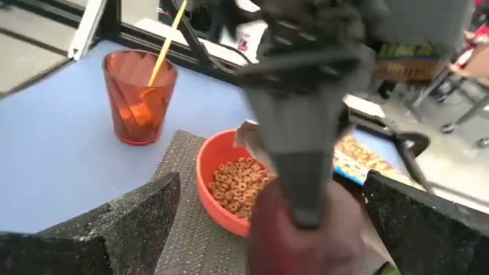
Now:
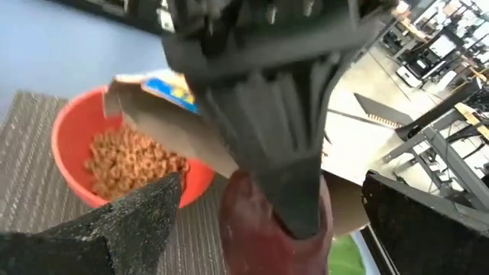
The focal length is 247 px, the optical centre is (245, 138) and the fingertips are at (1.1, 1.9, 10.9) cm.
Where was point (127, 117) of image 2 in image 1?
[249, 148]
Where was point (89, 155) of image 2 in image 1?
[212, 178]
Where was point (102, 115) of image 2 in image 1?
[231, 148]
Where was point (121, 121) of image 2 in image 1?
[244, 152]
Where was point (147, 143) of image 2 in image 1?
[255, 178]
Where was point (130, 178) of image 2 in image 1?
[238, 201]
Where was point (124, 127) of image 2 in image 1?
[240, 163]
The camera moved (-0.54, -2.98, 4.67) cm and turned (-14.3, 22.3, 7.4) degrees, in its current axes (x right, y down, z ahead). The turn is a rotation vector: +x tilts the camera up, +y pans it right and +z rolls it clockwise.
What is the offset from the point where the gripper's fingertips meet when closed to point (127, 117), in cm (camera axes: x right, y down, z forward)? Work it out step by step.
In image 1: (249, 148)
Lens distortion: small
Without the rotation = (249, 148) rotated by (14.3, -22.3, -7.4) degrees = (144, 89)
Parallax in y = 89 - 117 = -28 px
Pixels from centre = 89 - 138 = -49 px
Depth = (focal length * move down - pixels from centre * move ahead) / parallax = (247 * (-2.98) - (-49) * 4.67) / (-28) = (-736.06 - (-228.83)) / (-28) = -507.23 / (-28) = 18.1 cm
Right of the camera = (x - centre x) * depth / focal length = (127 - 245) * 18.1 / 247 = -8.6 cm
Down from the camera = (y - centre y) * depth / focal length = (117 - 138) * 18.1 / 247 = -1.5 cm
Offset = (right, down, depth) - fingertips = (-8.6, -1.5, 18.1) - (1.1, 1.9, 10.9) = (-9.7, -3.4, 7.2) cm
Would closing now pinch that exact spot? no
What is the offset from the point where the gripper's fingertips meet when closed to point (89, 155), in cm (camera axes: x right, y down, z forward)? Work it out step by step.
In image 1: (212, 178)
Lens distortion: small
Without the rotation = (212, 178) rotated by (14.3, -22.3, -7.4) degrees = (106, 128)
Parallax in y = 128 - 155 = -27 px
Pixels from centre = 128 - 138 = -10 px
Depth = (focal length * move down - pixels from centre * move ahead) / parallax = (247 * (-2.98) - (-10) * 4.67) / (-27) = (-736.06 - (-46.7)) / (-27) = -689.36 / (-27) = 25.5 cm
Right of the camera: about -16.3 cm
Down from the camera: about 1.8 cm
Offset = (right, down, depth) - fingertips = (-16.3, 1.8, 25.5) - (1.1, 1.9, 10.9) = (-17.4, -0.1, 14.6) cm
Would closing now pinch that exact spot? no
